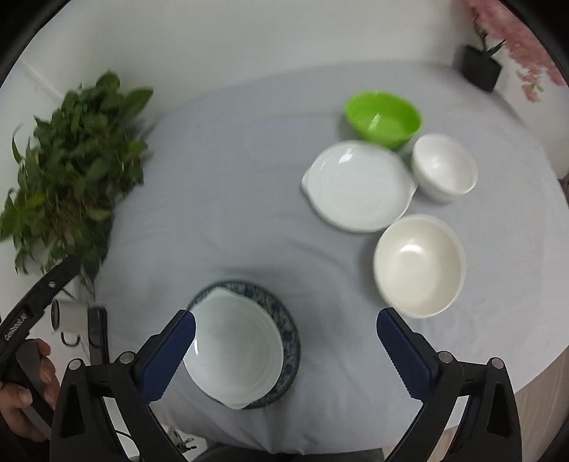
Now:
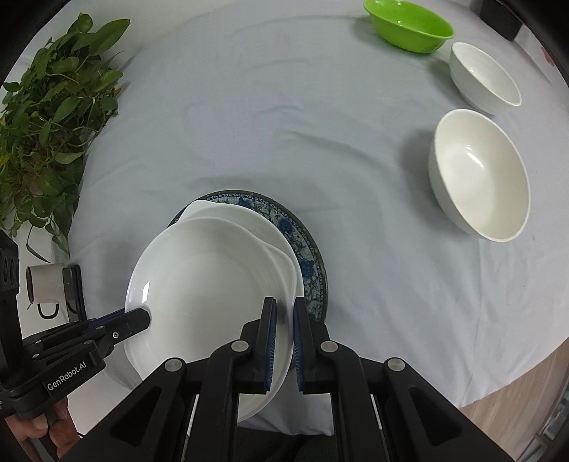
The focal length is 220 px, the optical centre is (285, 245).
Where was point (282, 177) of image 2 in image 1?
[275, 271]
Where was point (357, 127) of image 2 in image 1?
[330, 234]
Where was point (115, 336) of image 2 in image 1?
moved
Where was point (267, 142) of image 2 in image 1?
[266, 243]
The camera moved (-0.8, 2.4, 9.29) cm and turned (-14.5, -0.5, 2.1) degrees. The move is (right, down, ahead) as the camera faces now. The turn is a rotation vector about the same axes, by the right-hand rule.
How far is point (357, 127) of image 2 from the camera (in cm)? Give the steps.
Match in image 1: (330, 234)
Lens distortion: too large to triangulate
Depth by eye ~ 17.5 cm
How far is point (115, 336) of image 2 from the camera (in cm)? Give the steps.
Match in image 1: it moved, so can't triangulate
Depth by eye ~ 12.3 cm
